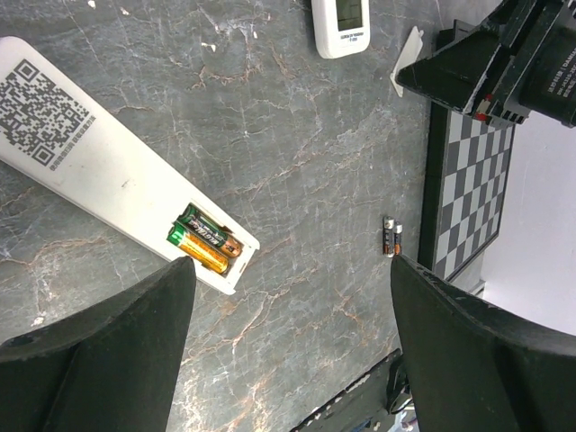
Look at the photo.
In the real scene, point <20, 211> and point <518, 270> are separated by 78.4cm, point to point.
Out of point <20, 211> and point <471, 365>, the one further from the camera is point <20, 211>.
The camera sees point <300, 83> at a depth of 25.6cm.
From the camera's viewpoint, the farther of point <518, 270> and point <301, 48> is point <518, 270>.
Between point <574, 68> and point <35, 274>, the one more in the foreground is point <35, 274>.
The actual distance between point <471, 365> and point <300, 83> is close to 21.5cm.
